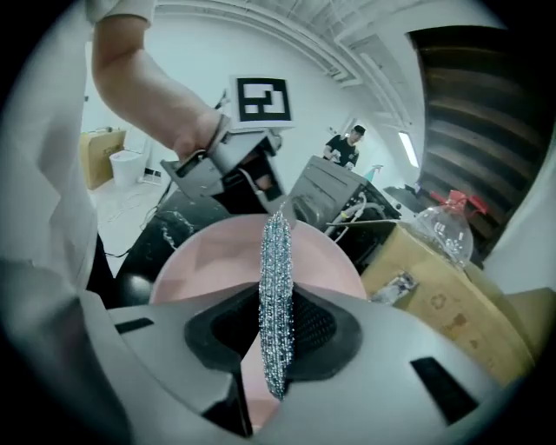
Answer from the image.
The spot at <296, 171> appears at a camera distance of 2.23 m.
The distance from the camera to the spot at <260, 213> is 0.18 m.
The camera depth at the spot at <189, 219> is 0.26 m.
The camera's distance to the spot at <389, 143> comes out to 2.11 m.
